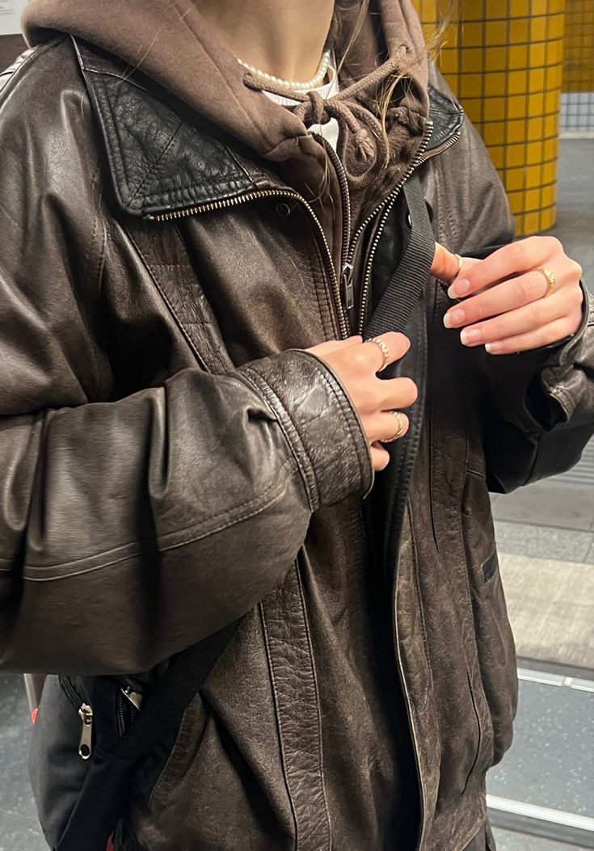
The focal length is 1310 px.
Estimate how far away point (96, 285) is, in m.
0.98
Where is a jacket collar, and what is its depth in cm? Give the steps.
Pixel: (181, 144)
Opposite edges: (103, 137), (447, 144)
Size in pixels = sqrt((447 - 103)^2 + (144 - 137)^2) = 344 px
Physical size: about 25.7 cm
Distance from the camera = focal length * physical size / size in pixels = 1310 * 25.7 / 344 = 97.9 cm
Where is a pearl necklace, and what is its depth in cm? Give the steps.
Pixel: (292, 82)
Opposite edges: (241, 65), (326, 73)
Size in pixels = sqrt((326 - 241)^2 + (73 - 65)^2) = 85 px
Physical size: about 7.4 cm
Distance from the camera = focal length * physical size / size in pixels = 1310 * 7.4 / 85 = 114.0 cm
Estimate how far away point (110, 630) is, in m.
0.94
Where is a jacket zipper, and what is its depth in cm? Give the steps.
Pixel: (274, 194)
Opposite edges: (149, 214), (337, 275)
Size in pixels = sqrt((337 - 149)^2 + (275 - 214)^2) = 198 px
Physical size: about 15.1 cm
Distance from the camera = focal length * physical size / size in pixels = 1310 * 15.1 / 198 = 99.9 cm
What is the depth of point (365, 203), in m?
1.09
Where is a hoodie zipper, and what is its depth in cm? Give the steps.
Pixel: (389, 208)
Opposite edges: (356, 332), (431, 123)
Size in pixels = sqrt((431 - 356)^2 + (332 - 123)^2) = 222 px
Physical size: about 18.6 cm
Distance from the camera = focal length * physical size / size in pixels = 1310 * 18.6 / 222 = 109.8 cm
